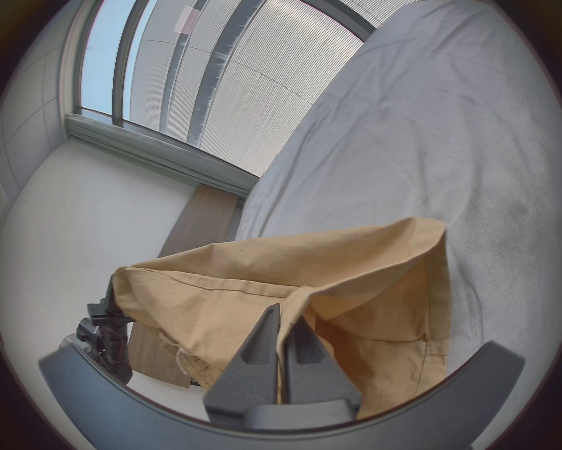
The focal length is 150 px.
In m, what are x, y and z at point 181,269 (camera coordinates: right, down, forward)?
(-0.129, 0.058, 0.171)

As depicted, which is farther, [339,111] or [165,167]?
[165,167]

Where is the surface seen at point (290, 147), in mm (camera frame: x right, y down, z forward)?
(51, -410, 754)

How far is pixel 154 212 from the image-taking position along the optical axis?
0.996m

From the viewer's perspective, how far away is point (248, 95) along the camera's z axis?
2.730 feet

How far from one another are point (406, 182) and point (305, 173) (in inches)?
12.68

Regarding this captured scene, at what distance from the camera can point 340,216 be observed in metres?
0.253

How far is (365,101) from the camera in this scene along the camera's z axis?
28.3 centimetres

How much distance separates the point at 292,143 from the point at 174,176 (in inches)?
45.76

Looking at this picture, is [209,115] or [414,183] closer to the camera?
[414,183]

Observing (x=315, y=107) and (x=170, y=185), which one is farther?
(x=170, y=185)

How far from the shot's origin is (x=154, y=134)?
1.009 metres

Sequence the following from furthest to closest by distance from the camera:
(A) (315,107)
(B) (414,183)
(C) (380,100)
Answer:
1. (A) (315,107)
2. (C) (380,100)
3. (B) (414,183)

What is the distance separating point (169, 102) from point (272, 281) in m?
1.517

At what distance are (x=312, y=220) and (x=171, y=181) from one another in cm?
147.7

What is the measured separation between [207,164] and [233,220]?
52.1cm

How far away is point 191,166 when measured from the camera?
1.114 meters

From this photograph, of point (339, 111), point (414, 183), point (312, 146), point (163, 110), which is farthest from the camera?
point (163, 110)

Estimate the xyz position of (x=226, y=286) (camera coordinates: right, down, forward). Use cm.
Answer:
(-5.9, 6.7, 15.3)

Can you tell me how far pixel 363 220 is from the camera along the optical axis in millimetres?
206

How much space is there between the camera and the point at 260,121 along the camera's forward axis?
993 millimetres

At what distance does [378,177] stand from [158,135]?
1694 mm

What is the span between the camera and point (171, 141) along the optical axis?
1066 mm
